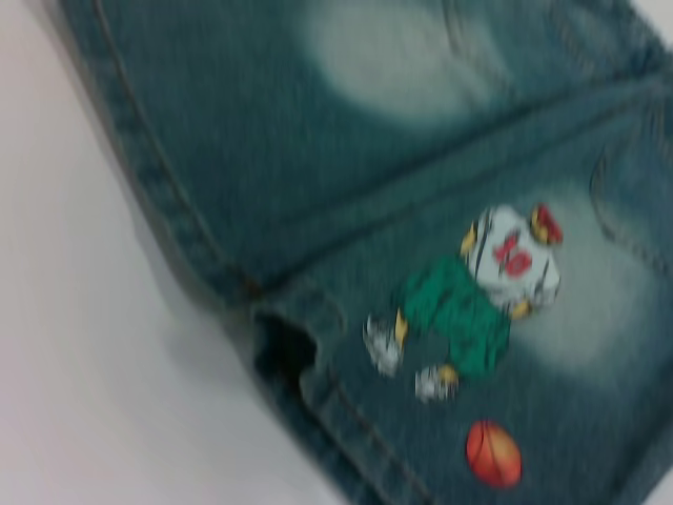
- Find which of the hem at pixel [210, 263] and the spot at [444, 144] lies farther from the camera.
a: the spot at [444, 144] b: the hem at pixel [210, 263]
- a: the spot at [444, 144]
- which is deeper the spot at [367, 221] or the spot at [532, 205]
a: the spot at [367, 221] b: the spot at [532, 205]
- b: the spot at [532, 205]
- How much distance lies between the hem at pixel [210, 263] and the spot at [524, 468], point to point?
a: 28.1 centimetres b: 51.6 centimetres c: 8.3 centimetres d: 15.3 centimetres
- d: 15.3 centimetres
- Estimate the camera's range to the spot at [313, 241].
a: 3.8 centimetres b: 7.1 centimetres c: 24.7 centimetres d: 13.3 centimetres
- c: 24.7 centimetres
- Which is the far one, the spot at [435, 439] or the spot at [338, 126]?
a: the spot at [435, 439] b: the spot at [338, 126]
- b: the spot at [338, 126]
